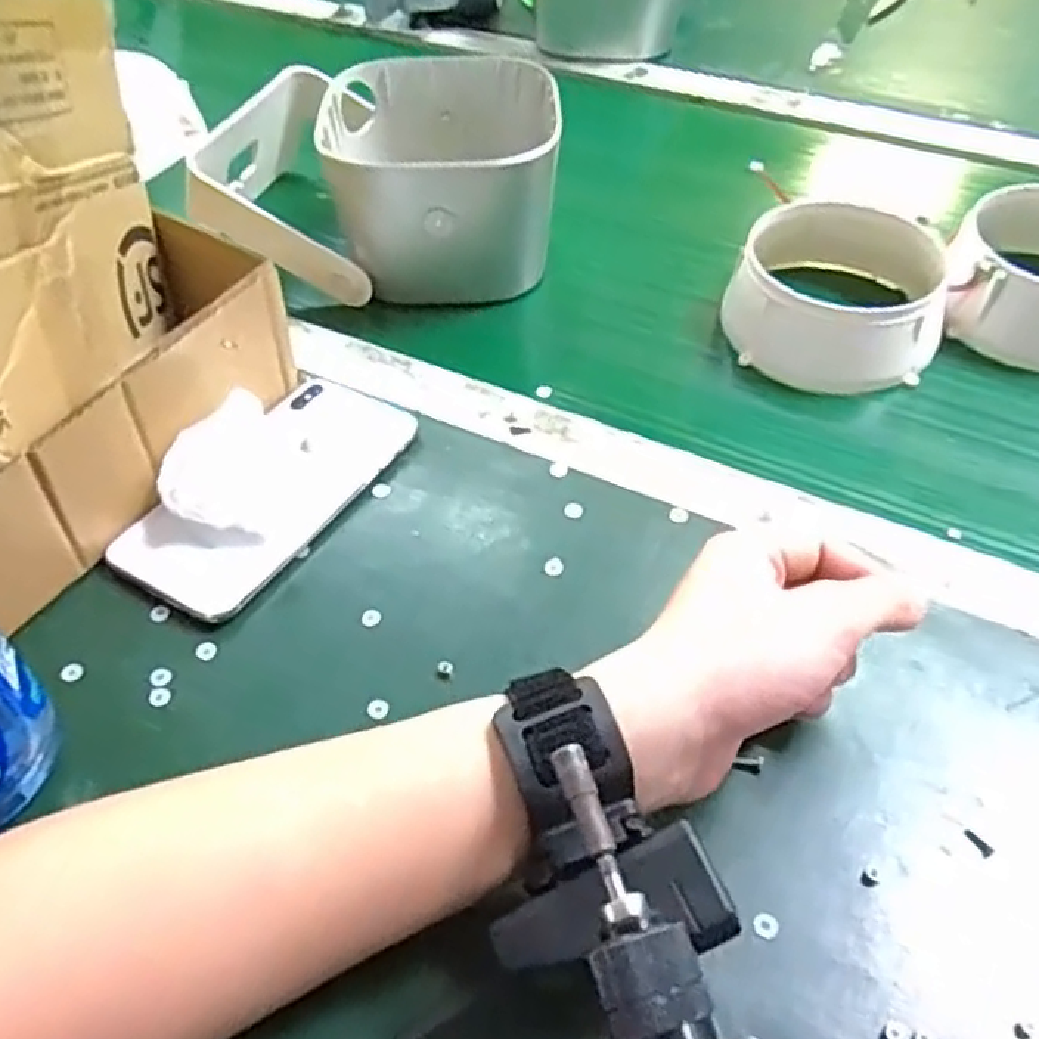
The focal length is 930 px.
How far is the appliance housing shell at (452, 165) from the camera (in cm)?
59.7
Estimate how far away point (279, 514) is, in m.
0.459
